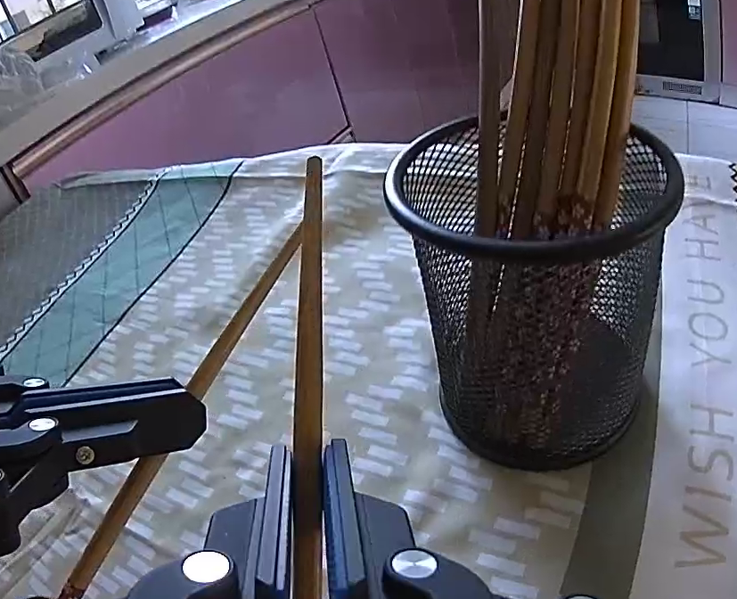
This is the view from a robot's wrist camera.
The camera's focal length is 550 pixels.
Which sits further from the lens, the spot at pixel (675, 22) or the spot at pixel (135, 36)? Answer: spot at pixel (675, 22)
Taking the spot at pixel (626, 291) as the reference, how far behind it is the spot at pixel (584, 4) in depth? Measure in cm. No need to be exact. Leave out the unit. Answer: 2
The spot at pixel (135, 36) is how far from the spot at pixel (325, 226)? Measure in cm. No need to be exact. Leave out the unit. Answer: 87
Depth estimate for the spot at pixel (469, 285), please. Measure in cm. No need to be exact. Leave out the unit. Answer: 14
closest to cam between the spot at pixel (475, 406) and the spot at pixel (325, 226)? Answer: spot at pixel (475, 406)
